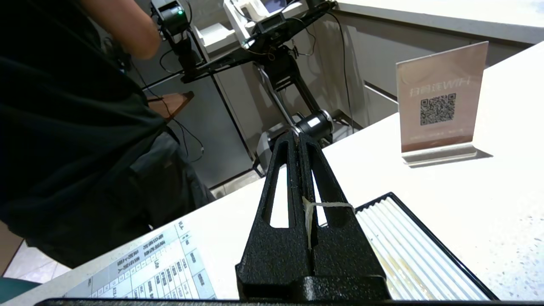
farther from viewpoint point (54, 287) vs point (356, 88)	point (356, 88)
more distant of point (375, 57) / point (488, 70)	point (375, 57)
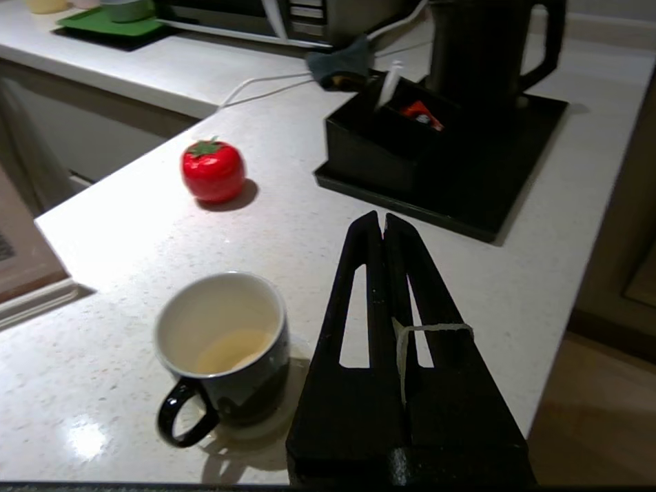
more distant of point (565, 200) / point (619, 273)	point (619, 273)
